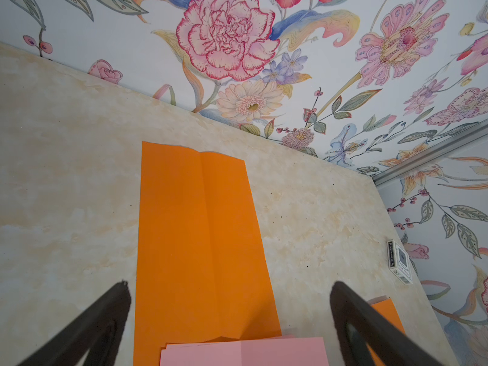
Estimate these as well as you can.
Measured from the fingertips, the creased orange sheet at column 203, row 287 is 213 millimeters away.
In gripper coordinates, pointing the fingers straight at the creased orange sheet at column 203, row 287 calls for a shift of 37 millimeters to the left and 166 millimeters down.
